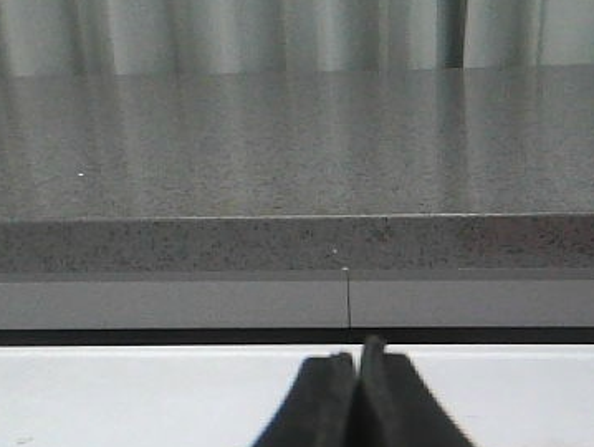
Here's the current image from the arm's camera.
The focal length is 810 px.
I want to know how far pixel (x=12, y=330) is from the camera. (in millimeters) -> It's 620 millimeters away.
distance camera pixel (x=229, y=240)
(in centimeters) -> Maybe 56.2 centimeters.
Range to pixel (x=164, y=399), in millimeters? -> It's 526 millimeters away.
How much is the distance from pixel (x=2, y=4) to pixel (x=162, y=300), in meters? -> Roughly 0.740 meters.
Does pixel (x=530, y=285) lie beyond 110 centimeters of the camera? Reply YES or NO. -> NO.
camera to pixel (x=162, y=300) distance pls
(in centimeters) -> Around 59.3 centimeters.
